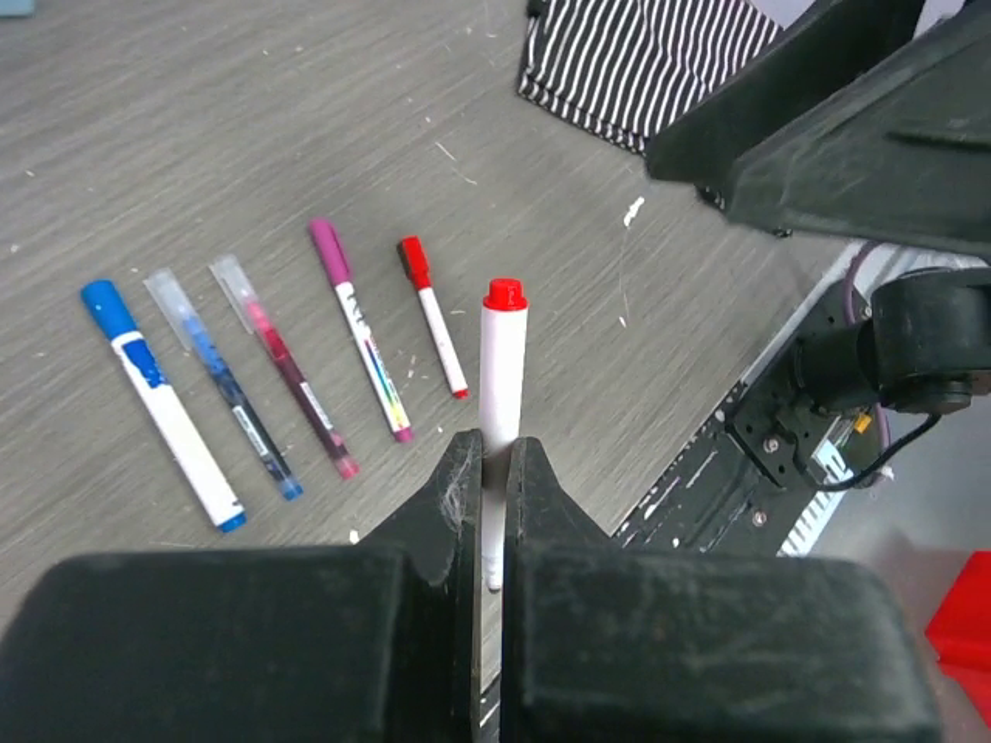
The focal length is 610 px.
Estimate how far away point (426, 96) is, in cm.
41.3
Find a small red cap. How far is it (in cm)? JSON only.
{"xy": [504, 297], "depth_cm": 12.8}
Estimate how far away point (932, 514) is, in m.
0.512
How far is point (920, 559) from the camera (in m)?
0.494
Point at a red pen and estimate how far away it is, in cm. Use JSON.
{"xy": [411, 251], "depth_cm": 37.1}
